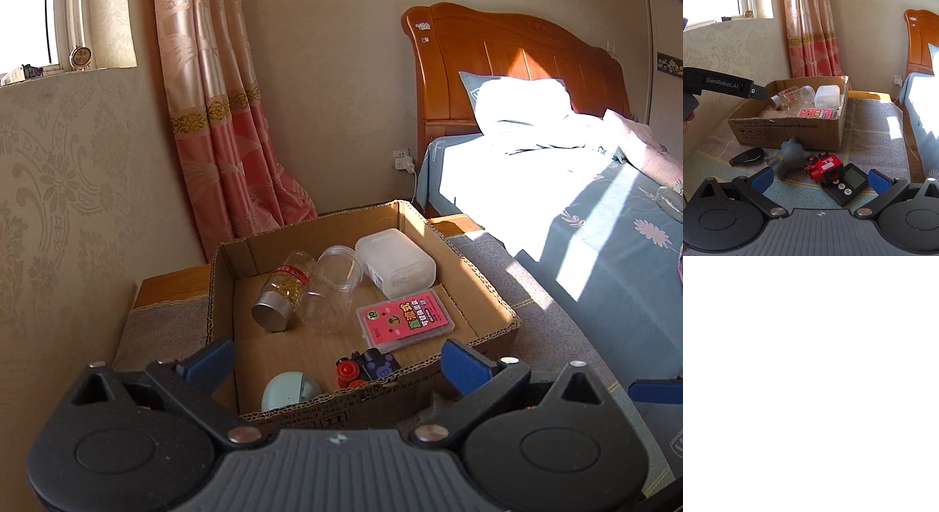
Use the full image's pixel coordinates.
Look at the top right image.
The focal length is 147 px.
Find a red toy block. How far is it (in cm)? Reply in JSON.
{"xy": [825, 166], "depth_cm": 22.0}
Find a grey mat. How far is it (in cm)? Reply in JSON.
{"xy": [872, 138], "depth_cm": 30.9}
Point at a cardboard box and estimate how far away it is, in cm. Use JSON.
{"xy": [790, 130], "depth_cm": 26.8}
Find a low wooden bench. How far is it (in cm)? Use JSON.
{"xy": [869, 96], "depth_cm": 46.6}
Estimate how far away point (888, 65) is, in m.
1.221
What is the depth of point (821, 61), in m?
1.008
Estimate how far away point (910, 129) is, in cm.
107.3
